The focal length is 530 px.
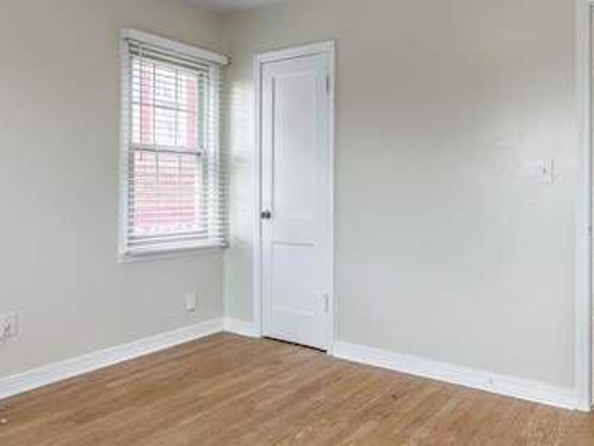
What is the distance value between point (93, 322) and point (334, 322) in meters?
1.52

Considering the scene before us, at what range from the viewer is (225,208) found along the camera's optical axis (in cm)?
422

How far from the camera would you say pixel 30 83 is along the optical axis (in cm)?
301

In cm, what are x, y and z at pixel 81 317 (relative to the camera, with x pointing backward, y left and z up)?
(-337, 129, -56)

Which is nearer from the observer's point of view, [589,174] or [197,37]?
[589,174]

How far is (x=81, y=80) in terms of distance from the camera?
128 inches

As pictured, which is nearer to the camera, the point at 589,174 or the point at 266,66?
the point at 589,174

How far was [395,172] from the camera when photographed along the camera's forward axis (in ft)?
10.7

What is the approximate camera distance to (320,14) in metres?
3.58

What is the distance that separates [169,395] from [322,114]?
6.51ft

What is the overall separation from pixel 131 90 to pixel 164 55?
1.24 ft

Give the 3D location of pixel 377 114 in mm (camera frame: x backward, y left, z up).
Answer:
(-3342, -521, 702)

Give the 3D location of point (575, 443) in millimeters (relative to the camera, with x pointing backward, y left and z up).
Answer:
(-2327, -1235, -971)

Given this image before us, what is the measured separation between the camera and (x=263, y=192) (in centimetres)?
402

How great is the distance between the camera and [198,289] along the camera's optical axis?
4.07 meters

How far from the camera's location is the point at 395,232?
3.31 metres

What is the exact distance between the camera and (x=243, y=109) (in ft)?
13.3

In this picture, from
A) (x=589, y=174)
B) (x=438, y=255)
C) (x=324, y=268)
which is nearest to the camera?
(x=589, y=174)

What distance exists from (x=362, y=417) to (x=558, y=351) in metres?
1.08

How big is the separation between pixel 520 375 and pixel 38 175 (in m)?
2.89

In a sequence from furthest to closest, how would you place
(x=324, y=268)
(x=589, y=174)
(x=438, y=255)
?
(x=324, y=268)
(x=438, y=255)
(x=589, y=174)

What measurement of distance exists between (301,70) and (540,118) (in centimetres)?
172

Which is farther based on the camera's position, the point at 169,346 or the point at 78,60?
the point at 169,346
